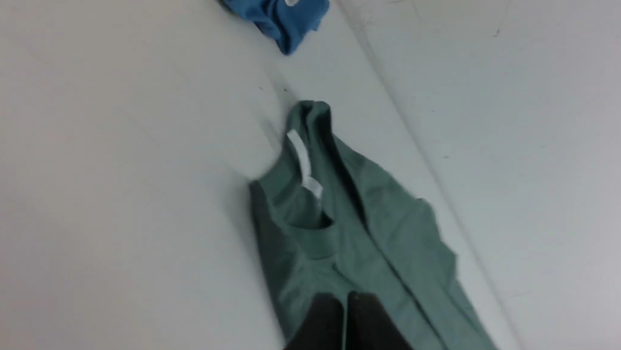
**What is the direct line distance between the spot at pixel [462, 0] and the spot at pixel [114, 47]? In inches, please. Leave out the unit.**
22.0

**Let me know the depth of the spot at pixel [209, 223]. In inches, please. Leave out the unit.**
13.9

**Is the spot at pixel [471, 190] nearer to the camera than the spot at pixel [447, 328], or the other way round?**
spot at pixel [447, 328]

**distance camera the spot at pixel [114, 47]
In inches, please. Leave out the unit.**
13.4

